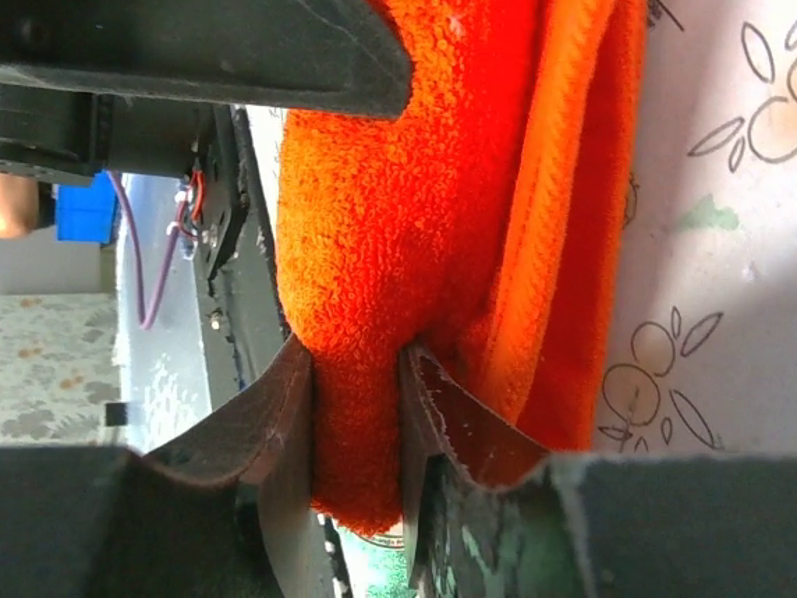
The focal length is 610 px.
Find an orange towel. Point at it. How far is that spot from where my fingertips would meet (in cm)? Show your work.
Where the fingertips would meet: at (358, 341), depth ≈ 14.9 cm
Orange towel: at (436, 229), depth ≈ 11.6 cm
Forward = object depth - fingertip depth = 11.6 - 14.9 = -3.3 cm
Right of the fingertips ≈ 1.5 cm
Down from the fingertips ≈ -2.5 cm
Distance = sqrt(forward^2 + right^2 + down^2) = sqrt((-3.3)^2 + 1.5^2 + (-2.5)^2) = 4.4 cm
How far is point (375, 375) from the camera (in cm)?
12.2
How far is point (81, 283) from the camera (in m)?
2.323
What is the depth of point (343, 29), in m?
0.111
